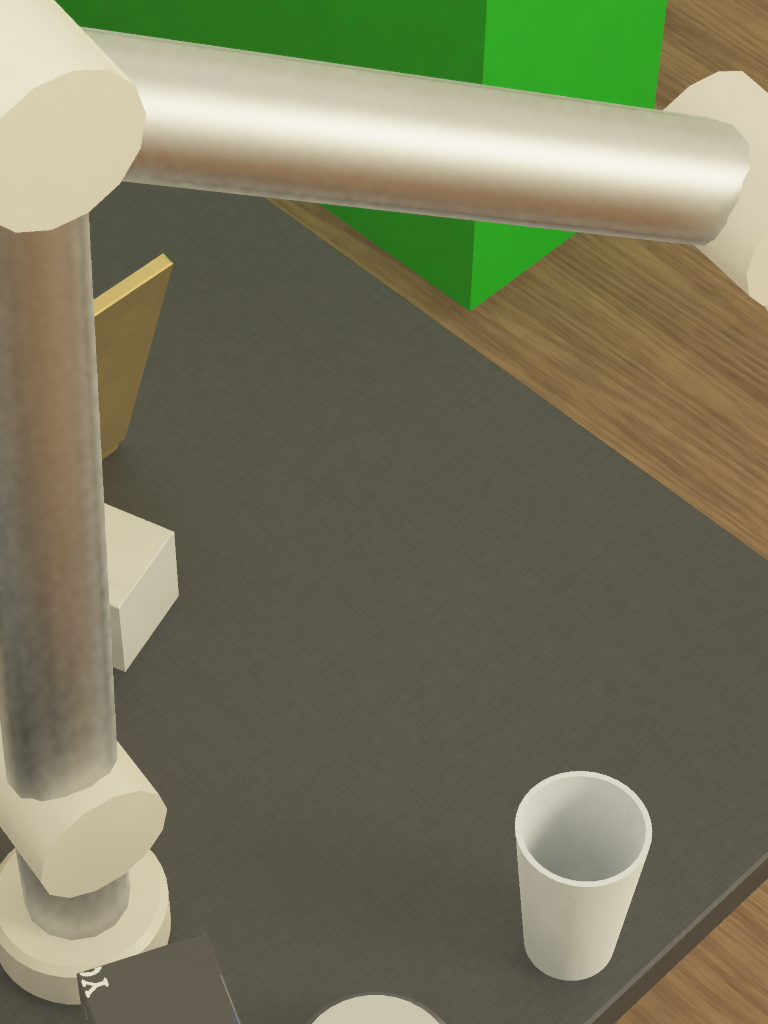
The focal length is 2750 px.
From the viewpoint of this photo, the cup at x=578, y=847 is 1.39 metres away.
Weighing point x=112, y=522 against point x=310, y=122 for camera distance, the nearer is point x=310, y=122.
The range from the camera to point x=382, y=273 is 2.59 metres.
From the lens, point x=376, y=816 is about 1.46 metres away.
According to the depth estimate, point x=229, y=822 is 1.46 metres from the camera.
